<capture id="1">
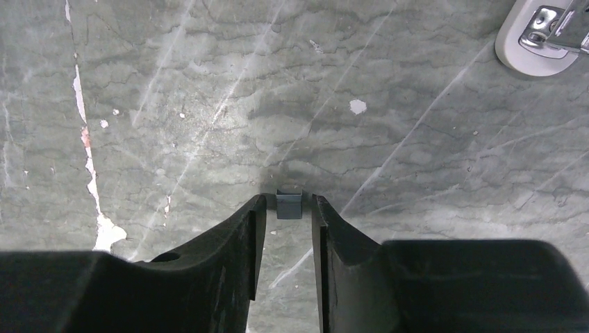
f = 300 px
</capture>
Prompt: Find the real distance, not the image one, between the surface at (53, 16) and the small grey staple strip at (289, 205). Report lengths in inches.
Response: 4.8

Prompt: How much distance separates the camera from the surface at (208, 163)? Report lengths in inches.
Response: 5.6

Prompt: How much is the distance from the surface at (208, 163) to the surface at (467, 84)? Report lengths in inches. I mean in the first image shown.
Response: 4.7

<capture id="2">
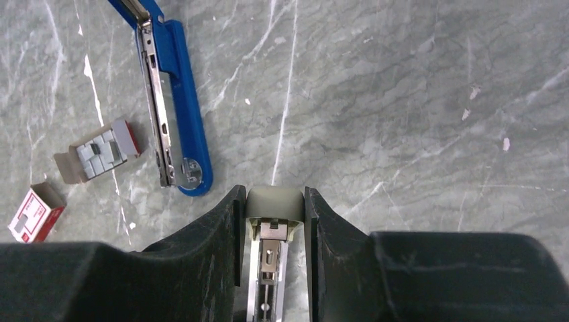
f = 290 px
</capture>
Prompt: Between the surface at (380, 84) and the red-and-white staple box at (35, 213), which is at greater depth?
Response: red-and-white staple box at (35, 213)

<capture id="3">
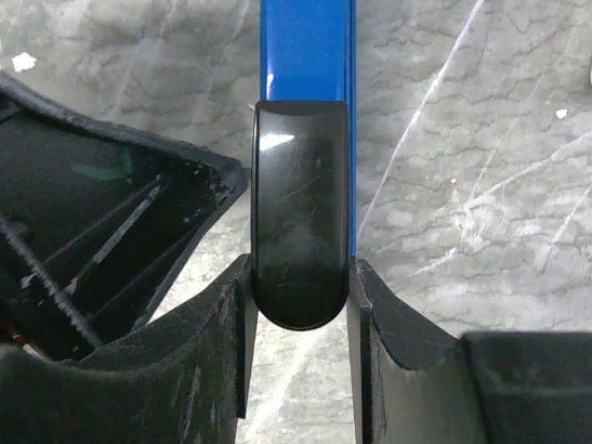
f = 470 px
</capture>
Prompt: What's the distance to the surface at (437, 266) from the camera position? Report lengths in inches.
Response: 7.4

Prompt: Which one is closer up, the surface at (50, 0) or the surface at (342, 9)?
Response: surface at (342, 9)

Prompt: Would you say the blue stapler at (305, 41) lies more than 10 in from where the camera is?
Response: no

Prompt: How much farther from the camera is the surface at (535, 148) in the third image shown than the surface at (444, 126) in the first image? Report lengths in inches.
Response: 1.7

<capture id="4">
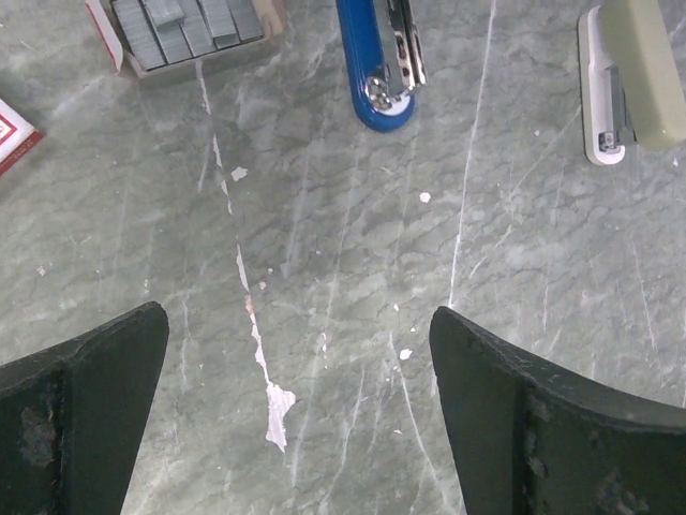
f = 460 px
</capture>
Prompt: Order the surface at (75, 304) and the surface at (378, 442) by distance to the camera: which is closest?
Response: surface at (75, 304)

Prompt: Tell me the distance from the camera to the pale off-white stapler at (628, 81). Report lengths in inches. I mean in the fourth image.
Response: 11.8

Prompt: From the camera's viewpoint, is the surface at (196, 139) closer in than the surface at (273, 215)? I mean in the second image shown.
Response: no

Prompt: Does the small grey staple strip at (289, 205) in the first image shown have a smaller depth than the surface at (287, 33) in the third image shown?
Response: no

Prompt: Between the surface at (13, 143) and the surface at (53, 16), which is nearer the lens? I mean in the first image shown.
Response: surface at (53, 16)

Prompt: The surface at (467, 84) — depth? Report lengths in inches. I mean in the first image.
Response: 4.9

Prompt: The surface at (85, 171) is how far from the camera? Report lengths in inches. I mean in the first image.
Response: 5.7

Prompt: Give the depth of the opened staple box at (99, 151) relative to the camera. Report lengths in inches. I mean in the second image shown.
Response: 11.4

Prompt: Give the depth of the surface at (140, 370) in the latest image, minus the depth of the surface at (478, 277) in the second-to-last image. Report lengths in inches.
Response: -2.6

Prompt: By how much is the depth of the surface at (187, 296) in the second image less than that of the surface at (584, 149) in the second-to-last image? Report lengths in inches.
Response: 4.5

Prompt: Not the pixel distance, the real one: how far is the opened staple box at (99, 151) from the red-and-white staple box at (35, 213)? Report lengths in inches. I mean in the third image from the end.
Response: 4.4

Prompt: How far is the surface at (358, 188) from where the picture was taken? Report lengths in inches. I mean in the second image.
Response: 8.8

